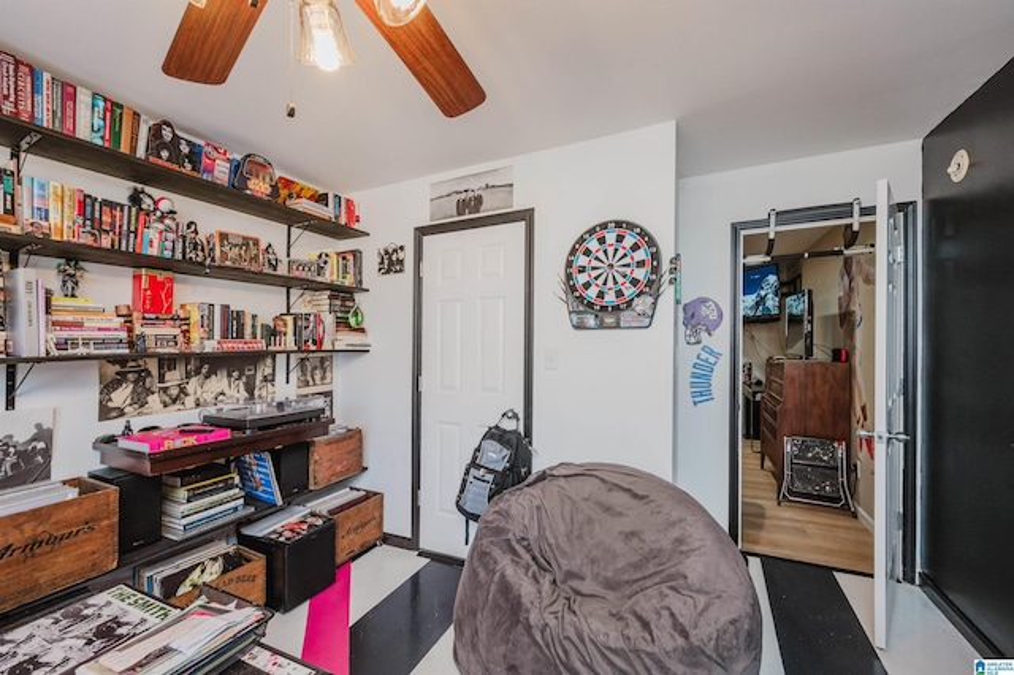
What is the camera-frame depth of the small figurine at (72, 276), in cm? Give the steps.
Edge pixels: (70, 258), (70, 297)
Physical span across the view ~ 16.8 cm
Apparent span = 297 - 258 = 39 px
Focal length ~ 430 px
Depth = focal length * physical span / apparent span = 430 * 16.8 / 39 = 185.2 cm
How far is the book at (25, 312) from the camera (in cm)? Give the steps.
Edge pixels: (23, 267), (27, 357)
Physical span across the view ~ 33.0 cm
Apparent span = sqrt((27 - 23)**2 + (357 - 267)**2) = 90 px
Depth = focal length * physical span / apparent span = 430 * 33.0 / 90 = 157.7 cm
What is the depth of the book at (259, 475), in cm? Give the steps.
Edge pixels: (259, 451), (273, 504)
Physical span across the view ~ 30.5 cm
Apparent span = sqrt((273 - 259)**2 + (504 - 451)**2) = 55 px
Depth = focal length * physical span / apparent span = 430 * 30.5 / 55 = 238.5 cm
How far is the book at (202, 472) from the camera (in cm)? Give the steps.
Edge pixels: (162, 484), (232, 465)
Physical span across the view ~ 34.4 cm
Apparent span = sqrt((232 - 162)**2 + (484 - 465)**2) = 73 px
Depth = focal length * physical span / apparent span = 430 * 34.4 / 73 = 202.6 cm
